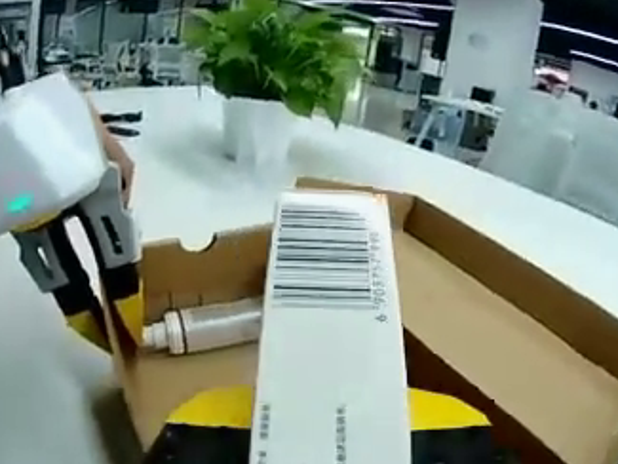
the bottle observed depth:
29.0 centimeters.
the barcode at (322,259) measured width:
2.1 centimeters.
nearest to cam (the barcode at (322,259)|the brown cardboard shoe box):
The barcode.
